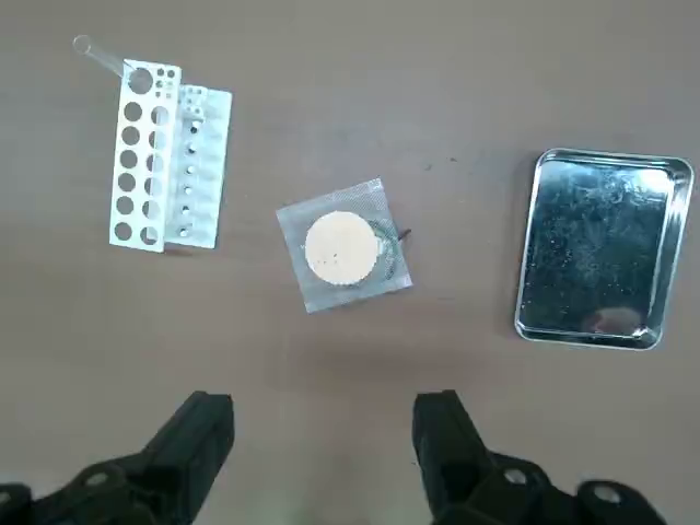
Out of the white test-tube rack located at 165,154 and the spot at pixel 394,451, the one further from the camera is the spot at pixel 394,451.
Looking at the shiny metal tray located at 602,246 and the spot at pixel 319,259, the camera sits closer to the spot at pixel 319,259.
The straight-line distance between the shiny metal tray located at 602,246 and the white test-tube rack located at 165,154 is 23 inches.
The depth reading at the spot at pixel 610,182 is 22 inches.
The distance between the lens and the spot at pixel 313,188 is 23 inches.
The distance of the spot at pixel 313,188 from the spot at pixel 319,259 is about 6 inches.
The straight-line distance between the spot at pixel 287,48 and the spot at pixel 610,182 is 19 inches.
